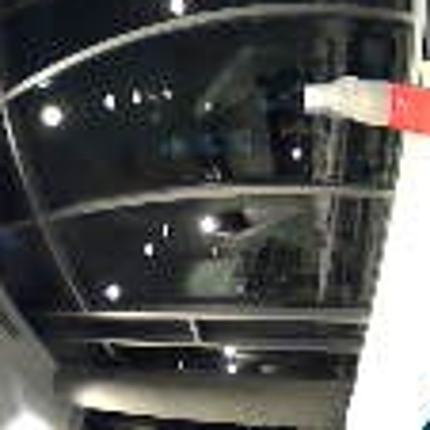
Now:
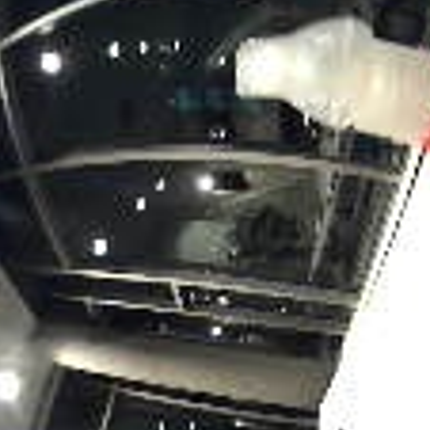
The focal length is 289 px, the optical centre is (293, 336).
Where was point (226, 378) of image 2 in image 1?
[248, 408]
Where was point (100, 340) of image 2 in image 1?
[121, 381]
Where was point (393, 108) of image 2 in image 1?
[371, 109]
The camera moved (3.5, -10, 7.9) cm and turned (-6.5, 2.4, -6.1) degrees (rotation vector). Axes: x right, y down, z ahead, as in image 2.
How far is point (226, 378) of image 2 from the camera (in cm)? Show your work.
Same point in image 1: (248, 408)
Lens distortion: small
With the camera's turn undone = (248, 408) rotated by (6.5, -2.4, 6.1) degrees = (231, 369)
Shift in y = 369 - 378 = -9 px, too small to triangulate
Depth ~ 312.5 cm
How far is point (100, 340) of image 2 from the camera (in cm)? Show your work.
Same point in image 1: (121, 381)
Lens distortion: too large to triangulate
Depth ~ 311.0 cm
